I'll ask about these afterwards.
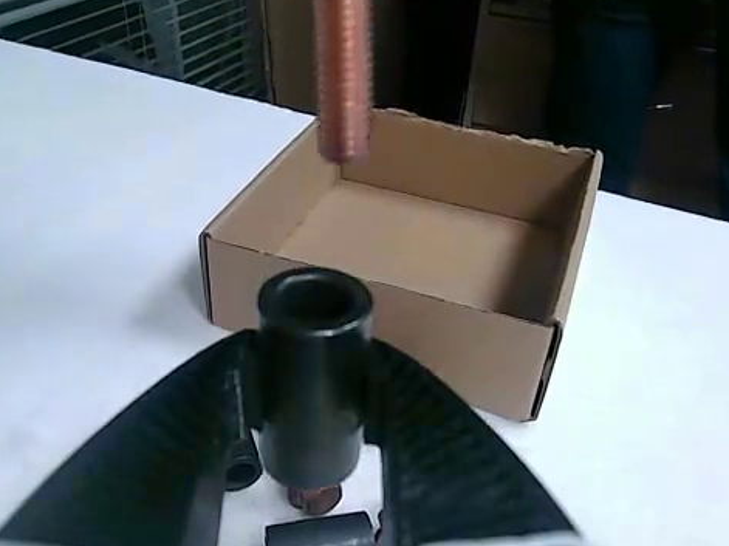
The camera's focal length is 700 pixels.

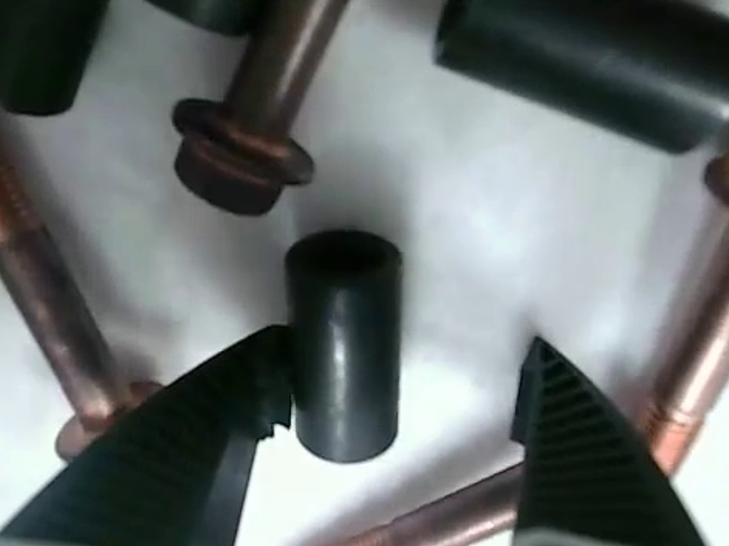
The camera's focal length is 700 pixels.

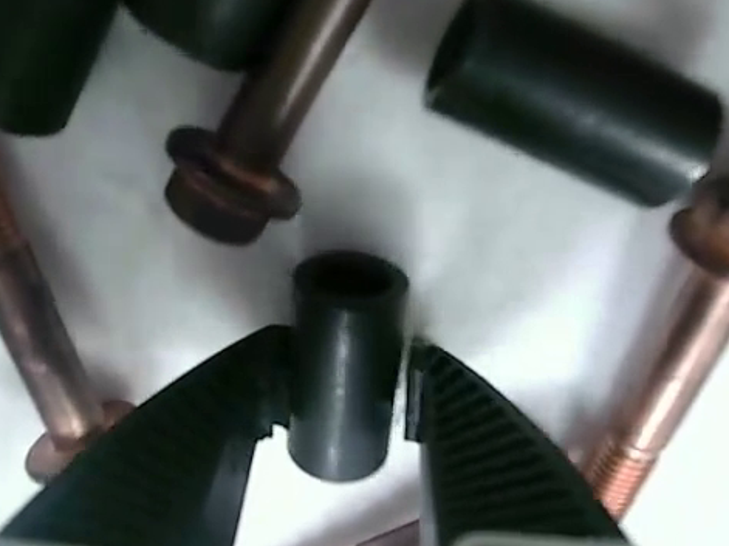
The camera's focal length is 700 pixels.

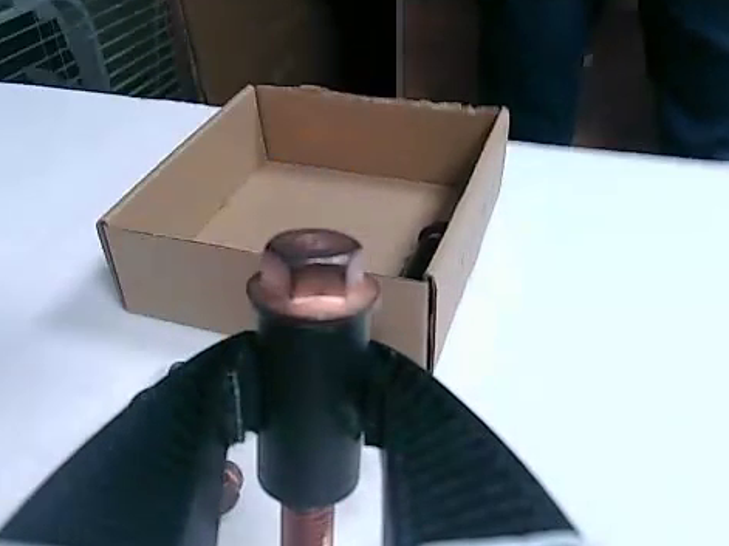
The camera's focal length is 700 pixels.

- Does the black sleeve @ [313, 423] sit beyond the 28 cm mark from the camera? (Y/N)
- N
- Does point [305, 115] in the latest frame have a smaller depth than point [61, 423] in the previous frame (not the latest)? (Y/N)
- N
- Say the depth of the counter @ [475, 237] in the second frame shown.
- 12.5 cm
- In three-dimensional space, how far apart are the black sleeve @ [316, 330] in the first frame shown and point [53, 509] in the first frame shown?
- 4.9 cm
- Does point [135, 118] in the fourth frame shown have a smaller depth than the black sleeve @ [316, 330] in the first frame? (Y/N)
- N
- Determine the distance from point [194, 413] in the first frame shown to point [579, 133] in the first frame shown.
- 93.7 cm
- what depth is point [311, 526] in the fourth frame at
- 14.4 cm
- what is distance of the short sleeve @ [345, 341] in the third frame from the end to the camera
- 11.9 cm
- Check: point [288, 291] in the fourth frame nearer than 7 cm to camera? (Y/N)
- N
